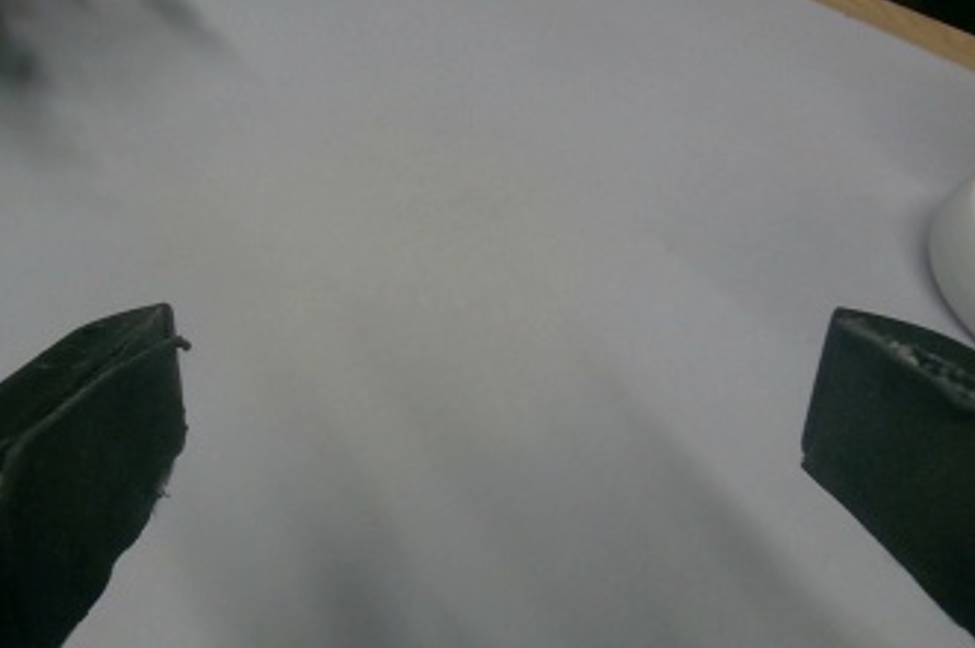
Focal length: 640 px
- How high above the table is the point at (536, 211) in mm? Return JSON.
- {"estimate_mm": 0}
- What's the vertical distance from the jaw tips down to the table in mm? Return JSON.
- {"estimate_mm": 85}
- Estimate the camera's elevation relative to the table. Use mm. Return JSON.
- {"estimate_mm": 175}
